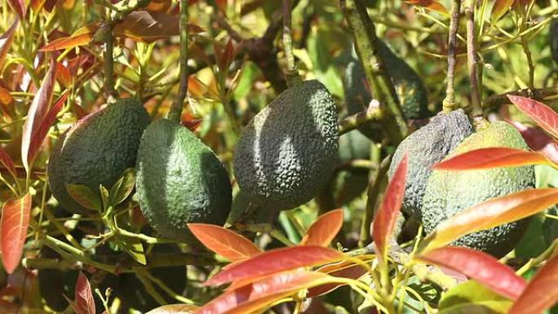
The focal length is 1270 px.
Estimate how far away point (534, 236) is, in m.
1.17
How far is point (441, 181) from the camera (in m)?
0.91
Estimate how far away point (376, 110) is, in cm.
111.5
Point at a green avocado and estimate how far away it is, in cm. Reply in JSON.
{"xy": [479, 190], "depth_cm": 88.4}
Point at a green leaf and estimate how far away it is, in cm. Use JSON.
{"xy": [122, 187], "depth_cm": 101.3}
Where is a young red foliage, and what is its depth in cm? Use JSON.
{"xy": [276, 263], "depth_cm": 76.9}
